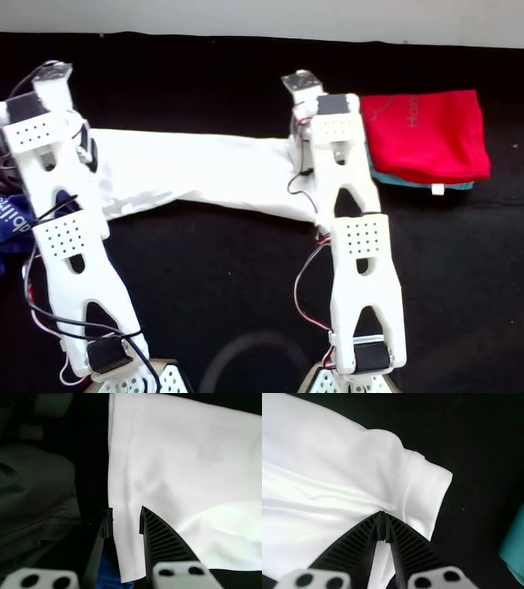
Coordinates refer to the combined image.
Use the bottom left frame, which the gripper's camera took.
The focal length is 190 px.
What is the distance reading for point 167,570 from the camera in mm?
76

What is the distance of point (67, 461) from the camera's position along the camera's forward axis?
0.448 ft

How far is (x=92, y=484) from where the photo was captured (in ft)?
0.469
